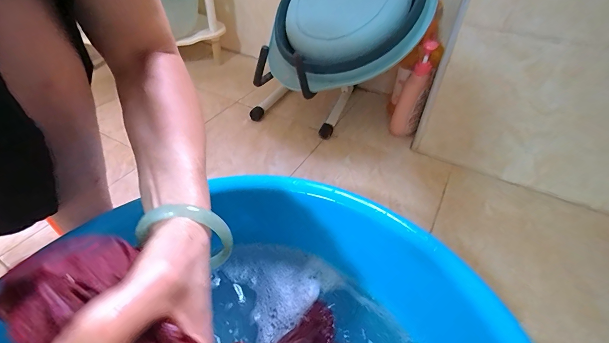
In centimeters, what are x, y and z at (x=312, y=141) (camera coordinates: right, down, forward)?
(2.0, -7.3, 74.7)

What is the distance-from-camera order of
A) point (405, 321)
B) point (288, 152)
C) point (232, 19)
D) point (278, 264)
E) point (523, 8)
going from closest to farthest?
1. point (405, 321)
2. point (278, 264)
3. point (523, 8)
4. point (288, 152)
5. point (232, 19)

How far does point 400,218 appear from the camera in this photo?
1.151 ft

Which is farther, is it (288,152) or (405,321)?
(288,152)

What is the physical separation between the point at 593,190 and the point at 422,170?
1.051 feet

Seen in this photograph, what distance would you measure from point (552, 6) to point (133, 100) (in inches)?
22.89

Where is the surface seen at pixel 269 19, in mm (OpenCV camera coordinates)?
(-115, -499, 988)

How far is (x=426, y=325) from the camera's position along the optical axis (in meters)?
0.336

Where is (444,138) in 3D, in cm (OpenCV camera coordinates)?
(31.8, -7.5, 68.4)

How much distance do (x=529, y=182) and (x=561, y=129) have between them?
5.34 inches

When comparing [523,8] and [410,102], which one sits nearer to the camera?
[523,8]

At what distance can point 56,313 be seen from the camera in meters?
0.132

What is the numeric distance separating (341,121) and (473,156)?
32.0cm

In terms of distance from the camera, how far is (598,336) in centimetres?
42.0

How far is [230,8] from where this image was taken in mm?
1019

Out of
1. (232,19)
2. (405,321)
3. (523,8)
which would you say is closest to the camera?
(405,321)

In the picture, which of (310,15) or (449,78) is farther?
(310,15)

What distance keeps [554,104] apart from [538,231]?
23.2 centimetres

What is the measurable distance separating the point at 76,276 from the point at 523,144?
2.344 ft

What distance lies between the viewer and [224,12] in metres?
1.034

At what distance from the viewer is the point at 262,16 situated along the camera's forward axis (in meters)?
0.992

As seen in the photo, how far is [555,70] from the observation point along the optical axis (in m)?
0.517

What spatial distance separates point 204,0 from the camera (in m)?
0.906
